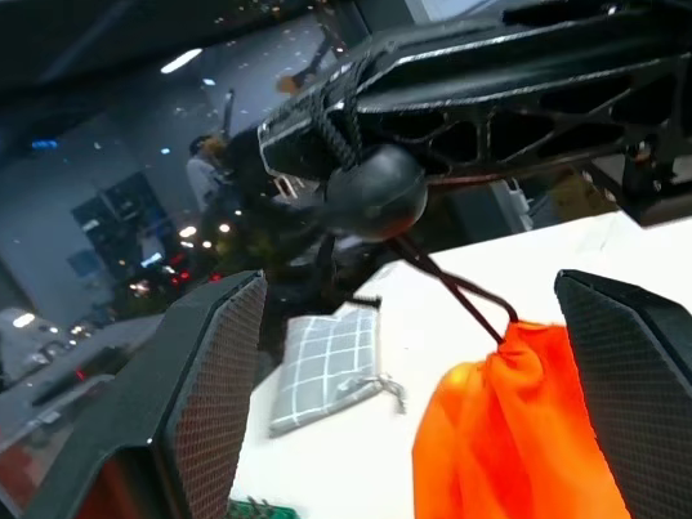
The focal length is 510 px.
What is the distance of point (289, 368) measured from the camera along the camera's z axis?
24.39 inches

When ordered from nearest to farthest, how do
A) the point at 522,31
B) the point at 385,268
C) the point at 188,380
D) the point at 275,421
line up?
the point at 188,380 < the point at 522,31 < the point at 275,421 < the point at 385,268

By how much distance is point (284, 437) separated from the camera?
1.803 feet

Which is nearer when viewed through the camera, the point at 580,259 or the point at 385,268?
the point at 580,259

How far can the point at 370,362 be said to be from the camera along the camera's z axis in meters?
0.58

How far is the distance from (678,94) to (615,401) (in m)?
0.06

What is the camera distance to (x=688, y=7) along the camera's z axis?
0.09 metres

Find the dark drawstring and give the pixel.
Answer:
(477, 314)

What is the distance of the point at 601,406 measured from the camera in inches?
3.45

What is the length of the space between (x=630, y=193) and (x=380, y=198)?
0.203 feet

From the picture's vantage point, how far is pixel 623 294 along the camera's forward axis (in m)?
0.09

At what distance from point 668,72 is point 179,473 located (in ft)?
0.34

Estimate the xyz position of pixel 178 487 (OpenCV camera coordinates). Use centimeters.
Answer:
(-2.1, 2.8, 6.3)

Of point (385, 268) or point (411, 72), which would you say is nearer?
point (411, 72)

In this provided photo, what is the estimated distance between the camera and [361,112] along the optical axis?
0.297ft

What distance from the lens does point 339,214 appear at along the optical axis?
0.09 m

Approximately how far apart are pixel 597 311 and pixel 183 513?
2.90 inches

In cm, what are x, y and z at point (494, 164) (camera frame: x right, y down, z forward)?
(2.8, -1.8, 9.6)
